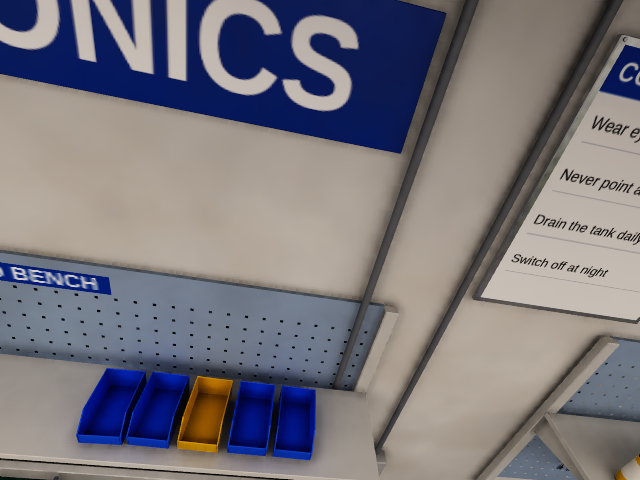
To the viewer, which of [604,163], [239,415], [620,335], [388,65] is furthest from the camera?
[620,335]

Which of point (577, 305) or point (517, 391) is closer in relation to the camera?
point (577, 305)

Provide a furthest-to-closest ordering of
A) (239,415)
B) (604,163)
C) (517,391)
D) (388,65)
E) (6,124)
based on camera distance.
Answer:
(517,391)
(239,415)
(604,163)
(6,124)
(388,65)

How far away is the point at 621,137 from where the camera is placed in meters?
0.714

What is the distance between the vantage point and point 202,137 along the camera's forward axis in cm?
70.9

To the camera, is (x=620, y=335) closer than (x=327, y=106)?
No

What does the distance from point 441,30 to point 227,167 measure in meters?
0.501

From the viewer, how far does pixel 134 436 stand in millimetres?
850

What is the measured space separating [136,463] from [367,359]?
0.647 m

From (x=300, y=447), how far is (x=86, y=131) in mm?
923

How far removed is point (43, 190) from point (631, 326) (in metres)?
1.650

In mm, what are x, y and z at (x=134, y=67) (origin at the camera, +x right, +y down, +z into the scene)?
(-350, -325, 631)

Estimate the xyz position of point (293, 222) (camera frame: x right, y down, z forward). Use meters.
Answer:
(-0.065, -0.043, 0.817)

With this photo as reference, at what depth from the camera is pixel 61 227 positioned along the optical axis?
0.809 meters

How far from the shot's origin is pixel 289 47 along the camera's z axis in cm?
62.1

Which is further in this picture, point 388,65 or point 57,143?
point 57,143

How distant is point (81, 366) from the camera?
0.982 m

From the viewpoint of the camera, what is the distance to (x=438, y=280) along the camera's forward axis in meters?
0.919

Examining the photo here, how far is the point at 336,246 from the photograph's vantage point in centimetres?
85.5

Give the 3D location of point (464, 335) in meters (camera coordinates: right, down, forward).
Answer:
(0.445, 0.294, 1.031)

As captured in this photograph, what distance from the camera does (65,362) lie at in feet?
3.223

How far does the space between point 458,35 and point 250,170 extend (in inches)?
18.78

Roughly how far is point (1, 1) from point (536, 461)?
2134 mm
